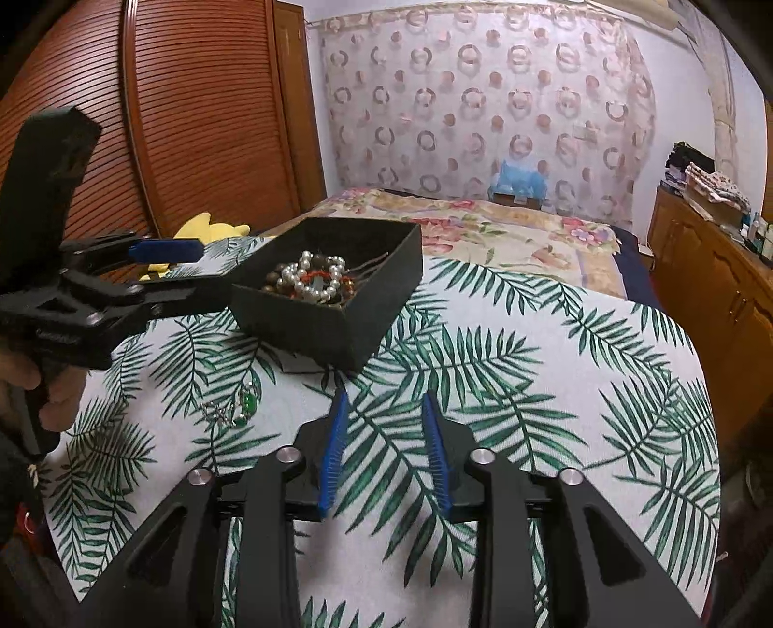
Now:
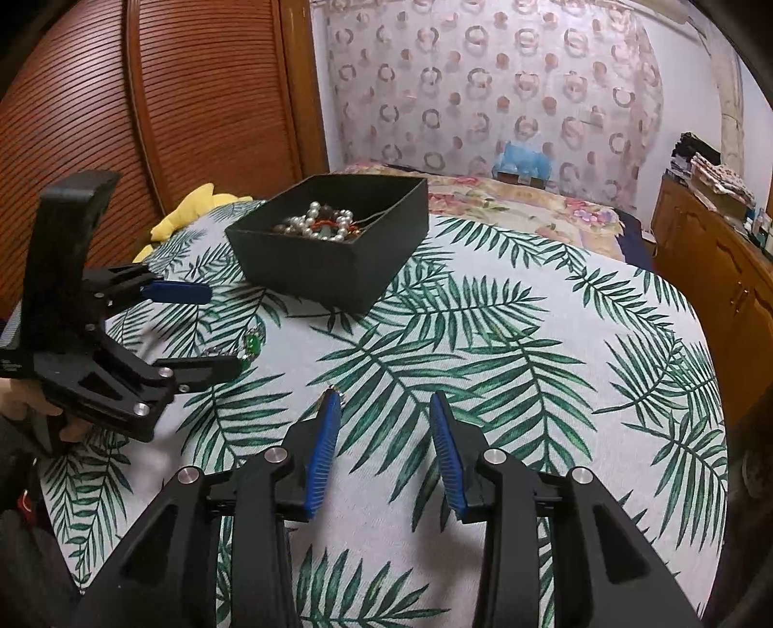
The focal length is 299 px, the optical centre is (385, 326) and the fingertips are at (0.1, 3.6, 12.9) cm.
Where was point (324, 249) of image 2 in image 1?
[317, 311]
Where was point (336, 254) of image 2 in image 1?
[330, 316]
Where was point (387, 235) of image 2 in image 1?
[380, 289]
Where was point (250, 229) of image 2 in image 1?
[243, 285]
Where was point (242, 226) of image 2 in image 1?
[235, 281]
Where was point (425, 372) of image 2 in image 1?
[418, 435]
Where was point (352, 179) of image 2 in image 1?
[344, 223]
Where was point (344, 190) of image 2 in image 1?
[337, 233]
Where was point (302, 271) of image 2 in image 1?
[295, 329]
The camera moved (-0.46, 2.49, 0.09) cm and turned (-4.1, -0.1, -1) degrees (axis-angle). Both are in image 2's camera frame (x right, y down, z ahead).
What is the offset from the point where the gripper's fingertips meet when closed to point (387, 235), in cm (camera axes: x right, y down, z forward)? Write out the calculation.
Same point in image 1: (380, 289)
Lens distortion: too large to triangulate
Estimated depth ≈ 19.7 cm
Right of the camera ≈ 0.2 cm
Down from the camera ≈ -6.2 cm
From the fingertips = (right, down, depth) - fingertips = (0.2, -6.2, 19.7) - (0.1, 3.6, 12.9) = (0.1, -9.8, 6.8) cm
Between the fingers? no
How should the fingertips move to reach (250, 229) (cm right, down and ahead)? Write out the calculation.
Same point in image 1: (243, 285)
Lens distortion: too large to triangulate
Estimated depth ≈ 23.2 cm
Right of the camera ≈ -11.7 cm
Down from the camera ≈ -8.4 cm
From the fingertips = (right, down, depth) - fingertips = (-11.7, -8.4, 23.2) - (0.1, 3.6, 12.9) = (-11.8, -12.0, 10.3) cm
Between the fingers? no
